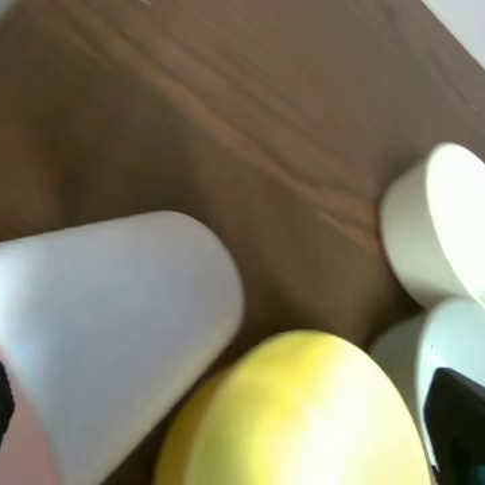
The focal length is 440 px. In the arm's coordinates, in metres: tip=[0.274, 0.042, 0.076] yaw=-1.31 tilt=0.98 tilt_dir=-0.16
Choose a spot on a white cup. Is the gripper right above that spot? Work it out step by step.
White cup: pixel (438, 268)
Where the gripper would land: (89, 417)
Offset right in the picture ≈ 0.183 m
Offset up in the picture ≈ 0.085 m
Picture right, in the arm's axes = (cos(yaw), sin(yaw)) = (cos(-1.31), sin(-1.31)) = (0.258, -0.966)
Picture up, in the arm's axes = (-sin(yaw), cos(yaw)) = (0.966, 0.258)
Move = offset right * picture right + offset up * picture up = 0.183 * (0.258, -0.966) + 0.085 * (0.966, 0.258) = (0.129, -0.155) m
Target = tip + move = (0.274, 0.042) + (0.129, -0.155) = (0.403, -0.113) m
Distance to move = sqrt(0.129^2 + (-0.155)^2) = 0.202 m
Lined up (within 0.02 m)? 0.202 >= 0.02, so no
